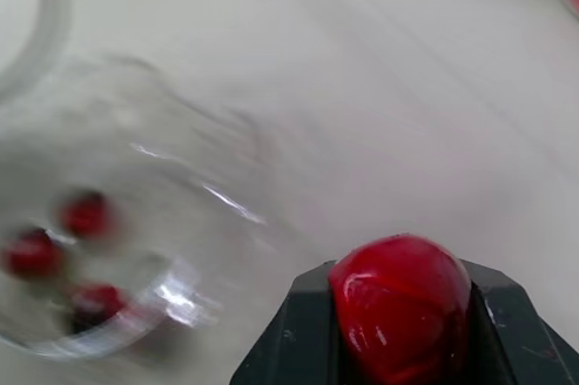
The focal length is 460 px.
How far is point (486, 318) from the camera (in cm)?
7.0
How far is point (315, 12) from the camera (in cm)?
40.1
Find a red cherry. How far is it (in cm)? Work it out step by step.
Location: (399, 317)
Edges: (340, 335), (470, 313)
Apparent size = sqrt((470 - 340)^2 + (335 - 313)^2) = 132 px
Actual size ≈ 2.1 cm
Depth = focal length * actual size / apparent size = 460 * 2.1 / 132 = 7.3 cm
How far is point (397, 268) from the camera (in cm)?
7.3
